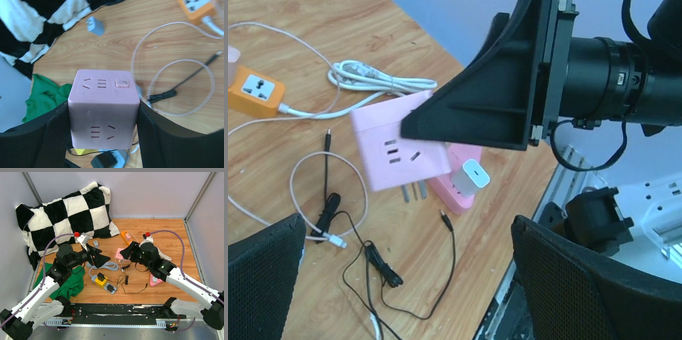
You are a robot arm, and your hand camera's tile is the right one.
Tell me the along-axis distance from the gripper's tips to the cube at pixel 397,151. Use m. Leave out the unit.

0.081

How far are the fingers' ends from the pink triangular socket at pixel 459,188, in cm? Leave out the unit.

36.8

